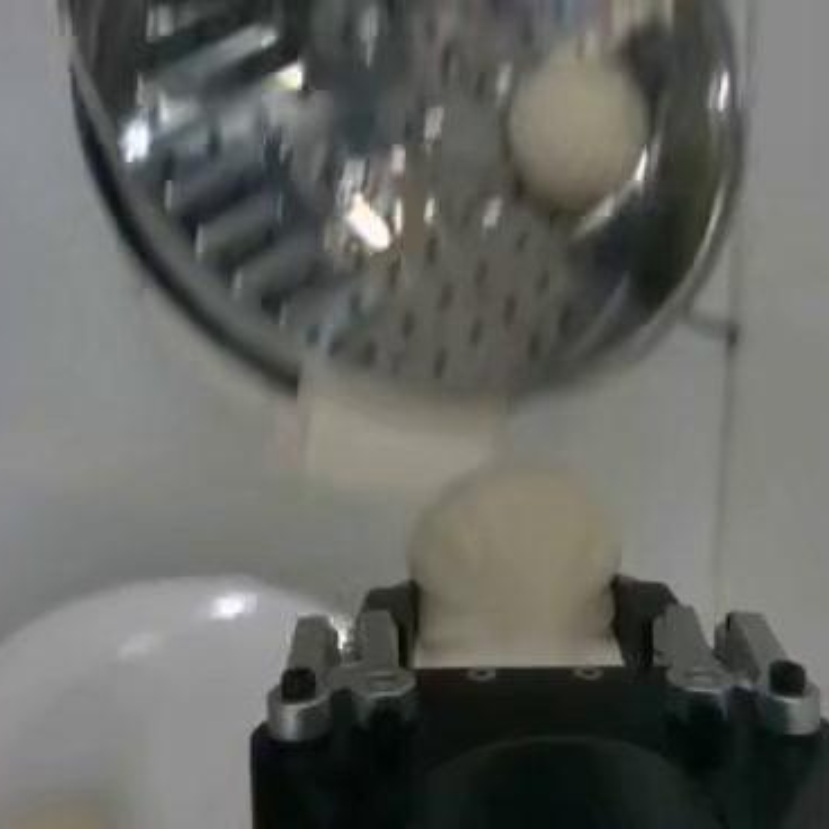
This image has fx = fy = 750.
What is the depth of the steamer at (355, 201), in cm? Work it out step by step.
Actual span ≈ 28.1 cm
Endpoints: (109, 201), (735, 201)
Span in the image = 735 - 109 = 626 px
Distance = focal length × actual span / span in the image = 750 × 28.1 / 626 = 33.7 cm
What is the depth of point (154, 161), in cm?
31.3
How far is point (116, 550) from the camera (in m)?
0.430
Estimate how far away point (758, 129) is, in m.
0.657
